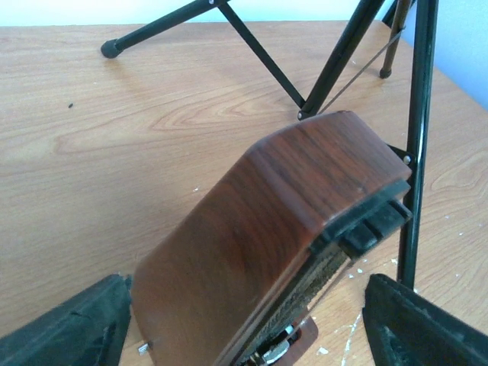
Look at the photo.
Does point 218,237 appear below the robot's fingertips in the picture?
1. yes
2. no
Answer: 2
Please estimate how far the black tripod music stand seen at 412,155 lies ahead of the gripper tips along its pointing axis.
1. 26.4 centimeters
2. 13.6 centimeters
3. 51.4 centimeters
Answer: 2
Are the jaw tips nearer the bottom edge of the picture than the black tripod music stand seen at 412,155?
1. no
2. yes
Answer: 2
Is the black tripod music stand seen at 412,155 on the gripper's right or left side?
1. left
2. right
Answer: 2
